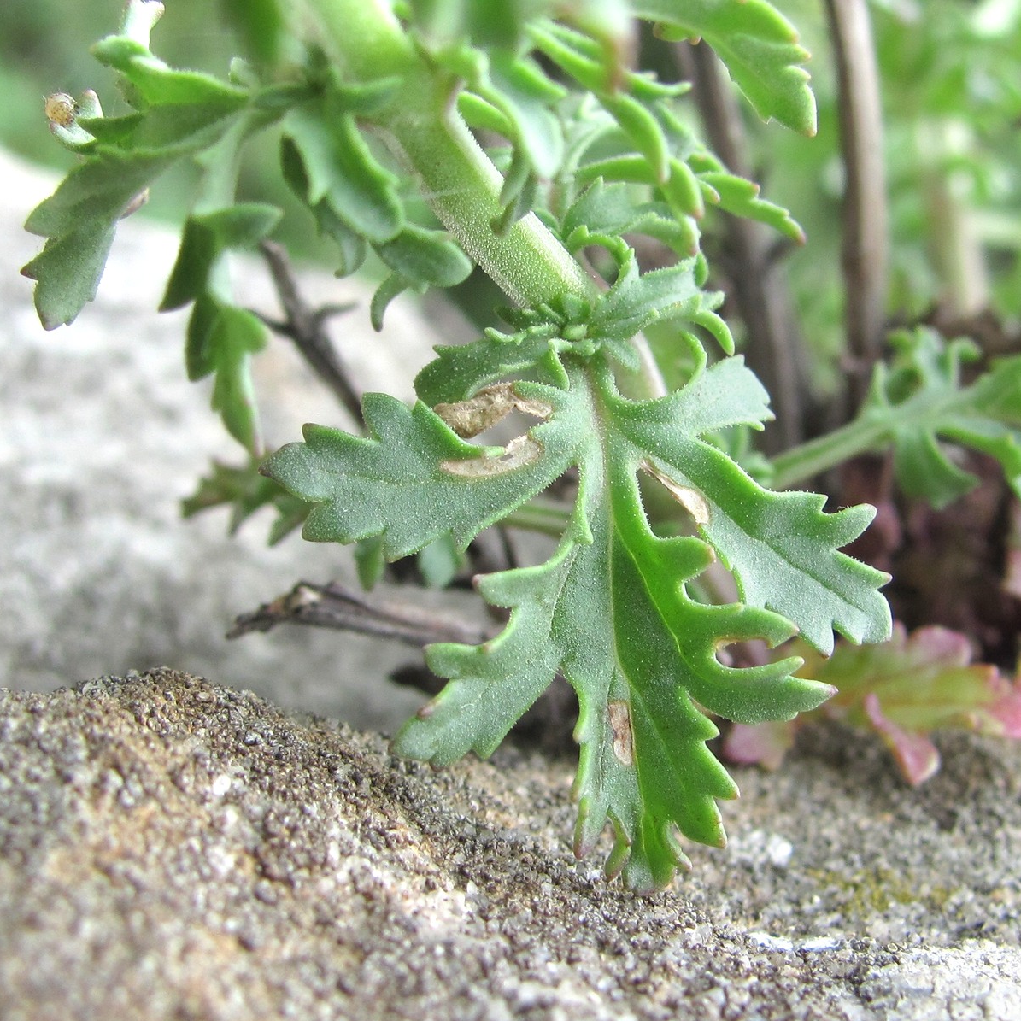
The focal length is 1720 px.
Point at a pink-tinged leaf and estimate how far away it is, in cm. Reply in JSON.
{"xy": [901, 698], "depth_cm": 13.9}
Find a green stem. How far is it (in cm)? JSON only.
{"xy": [825, 452], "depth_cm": 14.2}
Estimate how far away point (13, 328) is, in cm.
18.7
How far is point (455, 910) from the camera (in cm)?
11.0
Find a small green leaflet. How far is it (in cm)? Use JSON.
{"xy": [601, 564], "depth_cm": 11.7}
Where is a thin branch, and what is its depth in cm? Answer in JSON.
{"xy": [752, 259], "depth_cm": 16.8}
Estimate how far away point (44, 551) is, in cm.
16.7
